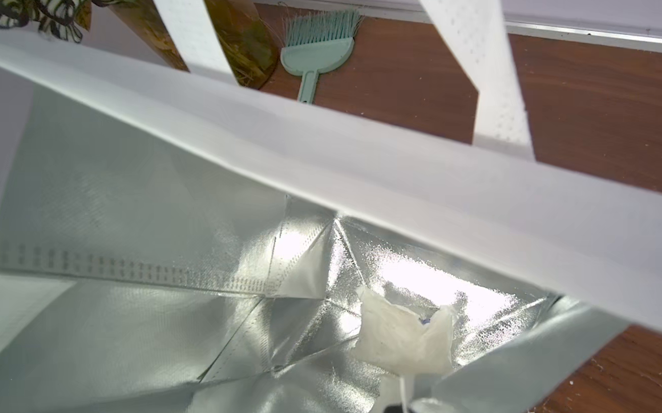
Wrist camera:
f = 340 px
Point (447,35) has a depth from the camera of 8.8 cm.
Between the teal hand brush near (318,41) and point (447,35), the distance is 55.4 cm.
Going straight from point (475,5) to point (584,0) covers 45.7 cm.
